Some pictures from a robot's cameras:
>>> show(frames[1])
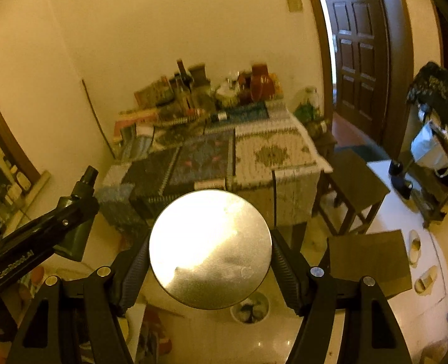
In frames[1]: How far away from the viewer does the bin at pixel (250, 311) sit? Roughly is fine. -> I'd estimate 76 cm.
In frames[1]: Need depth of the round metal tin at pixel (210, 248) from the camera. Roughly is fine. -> Looks like 10 cm.
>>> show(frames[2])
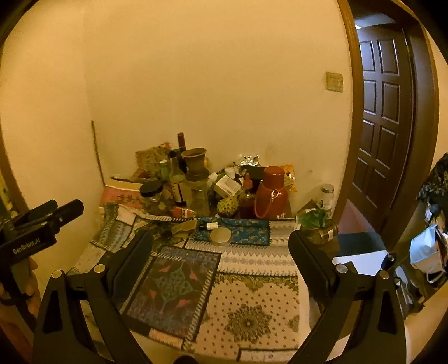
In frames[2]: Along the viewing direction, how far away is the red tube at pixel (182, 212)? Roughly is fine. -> Roughly 58 cm from the viewpoint.
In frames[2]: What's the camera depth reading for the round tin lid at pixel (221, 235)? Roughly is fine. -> That's 52 cm.
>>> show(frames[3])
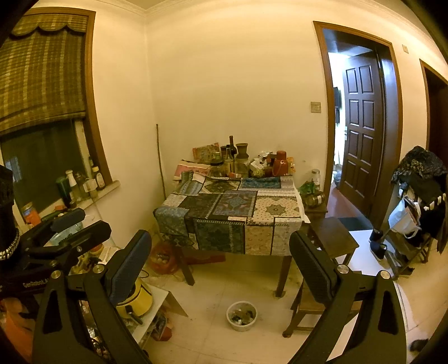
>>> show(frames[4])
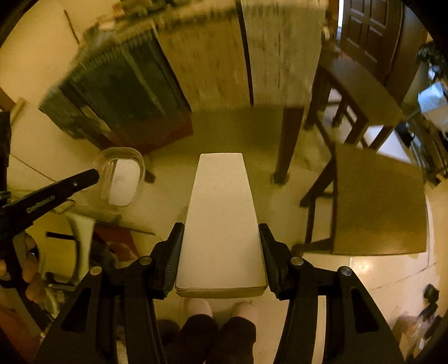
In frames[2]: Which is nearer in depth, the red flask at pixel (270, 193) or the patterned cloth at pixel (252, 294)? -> Closer: the patterned cloth
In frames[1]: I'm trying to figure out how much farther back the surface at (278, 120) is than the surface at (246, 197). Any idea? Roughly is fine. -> That's about 16 cm.
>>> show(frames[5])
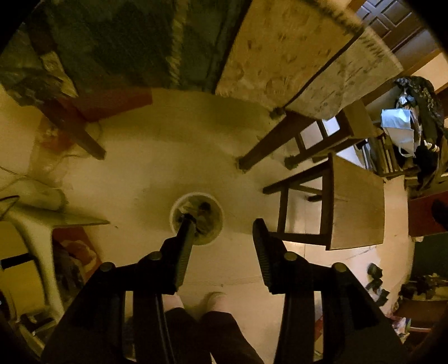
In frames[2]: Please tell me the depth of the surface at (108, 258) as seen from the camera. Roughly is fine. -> Its depth is about 48 cm.
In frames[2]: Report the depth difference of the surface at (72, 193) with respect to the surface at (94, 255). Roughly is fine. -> Around 29 cm deeper.
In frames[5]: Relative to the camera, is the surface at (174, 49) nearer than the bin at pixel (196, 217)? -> yep
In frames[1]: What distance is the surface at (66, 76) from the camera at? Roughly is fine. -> It's about 77 cm away.
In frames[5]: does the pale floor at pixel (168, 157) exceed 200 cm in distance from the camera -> nope
